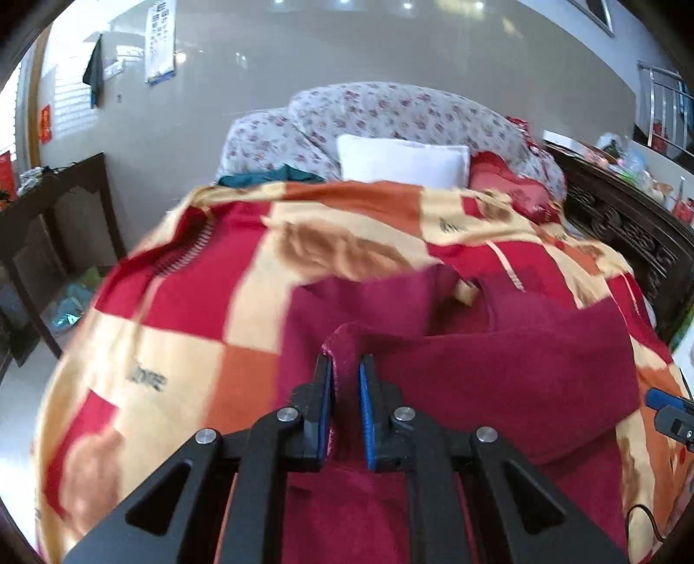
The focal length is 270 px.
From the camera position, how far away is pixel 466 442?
0.064 metres

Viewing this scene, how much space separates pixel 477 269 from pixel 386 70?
0.953m

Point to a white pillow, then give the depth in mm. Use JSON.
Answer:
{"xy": [404, 161], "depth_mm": 692}

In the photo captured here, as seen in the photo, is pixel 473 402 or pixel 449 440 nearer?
pixel 449 440

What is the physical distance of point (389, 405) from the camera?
8.0 centimetres

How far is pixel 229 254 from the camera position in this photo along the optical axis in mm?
321

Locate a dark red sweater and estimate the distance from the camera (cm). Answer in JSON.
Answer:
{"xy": [499, 373], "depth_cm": 14.3}

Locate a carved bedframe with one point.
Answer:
(629,234)

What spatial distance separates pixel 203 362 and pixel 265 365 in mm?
62

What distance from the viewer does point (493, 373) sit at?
0.465ft

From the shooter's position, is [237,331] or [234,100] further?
[234,100]

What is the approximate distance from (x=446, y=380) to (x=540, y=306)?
22.2 centimetres

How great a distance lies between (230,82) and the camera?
0.800m

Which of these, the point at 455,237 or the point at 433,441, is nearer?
the point at 433,441

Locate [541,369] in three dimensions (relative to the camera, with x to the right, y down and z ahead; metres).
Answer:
(0.144, 0.057, 0.151)

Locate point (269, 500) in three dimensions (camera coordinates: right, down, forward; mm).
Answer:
(-17, 46, 44)

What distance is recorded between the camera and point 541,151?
2.576 ft

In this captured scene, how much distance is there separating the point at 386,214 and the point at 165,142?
1.222 metres

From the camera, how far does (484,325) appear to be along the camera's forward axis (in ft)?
0.811

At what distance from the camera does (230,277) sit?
0.281 meters
